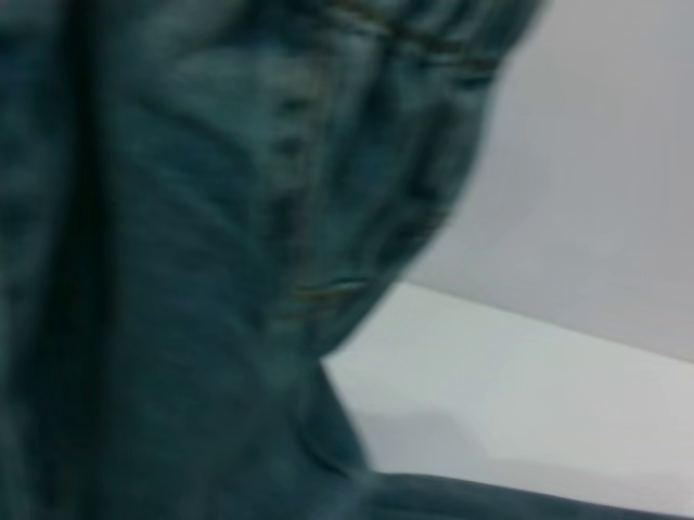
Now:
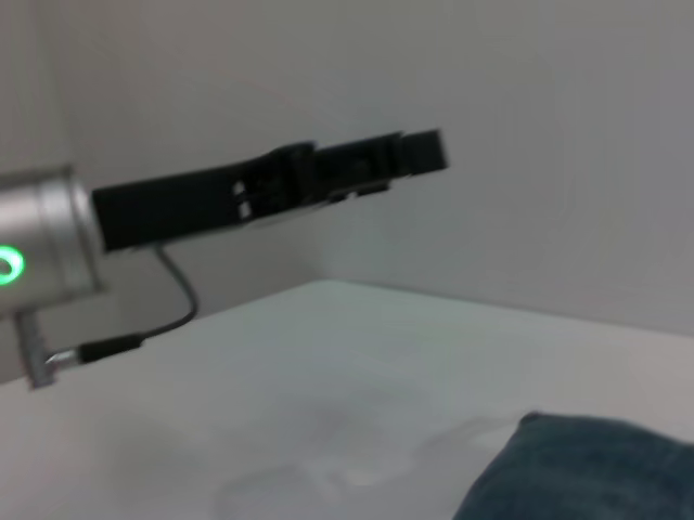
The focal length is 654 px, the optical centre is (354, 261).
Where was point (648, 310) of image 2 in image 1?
[452, 272]
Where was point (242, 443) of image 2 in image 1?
out of view
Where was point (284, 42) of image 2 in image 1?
out of view
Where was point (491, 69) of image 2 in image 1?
out of view
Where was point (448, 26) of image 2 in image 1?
out of view
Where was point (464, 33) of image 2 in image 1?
out of view
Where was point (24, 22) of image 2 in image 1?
out of view
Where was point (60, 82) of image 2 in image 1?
out of view
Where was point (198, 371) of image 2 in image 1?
out of view
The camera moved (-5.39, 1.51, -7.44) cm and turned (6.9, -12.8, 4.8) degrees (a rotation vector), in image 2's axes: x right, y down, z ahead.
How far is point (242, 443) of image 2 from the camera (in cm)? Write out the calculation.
Match in image 1: out of view, so can't triangulate
Depth by eye: about 45.1 cm
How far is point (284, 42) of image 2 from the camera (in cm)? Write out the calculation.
Match in image 1: out of view, so can't triangulate
Depth by eye: about 76.2 cm
